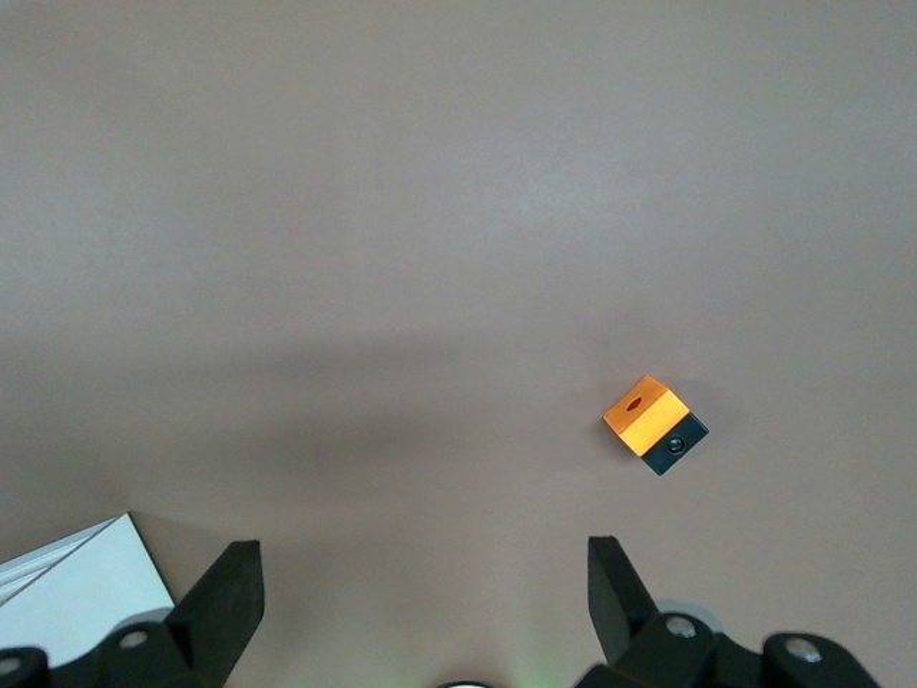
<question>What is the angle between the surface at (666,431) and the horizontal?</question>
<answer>2°</answer>
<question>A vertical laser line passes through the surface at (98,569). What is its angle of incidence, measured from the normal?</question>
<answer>88°</answer>
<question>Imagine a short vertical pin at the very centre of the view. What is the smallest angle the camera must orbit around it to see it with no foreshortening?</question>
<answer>80°</answer>
